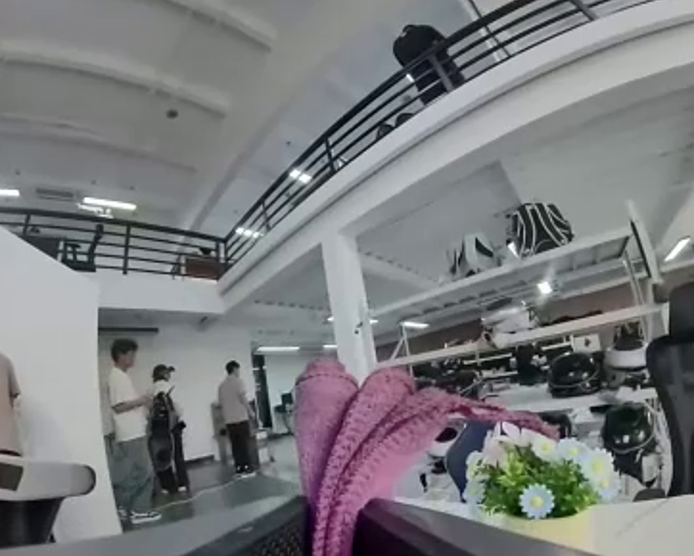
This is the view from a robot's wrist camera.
pixel [409, 269] camera range:
4.28 m
pixel [167, 324] distance from viewpoint:
4.48 m
pixel [409, 269] → pixel [416, 100] length:
2.28 m
farther from viewpoint pixel [416, 100] vs pixel [365, 263]:
Pixel [365, 263]
est. distance pixel [112, 242] to pixel [215, 487]:
4.00 m
distance camera to pixel [319, 206]:
2.68 m
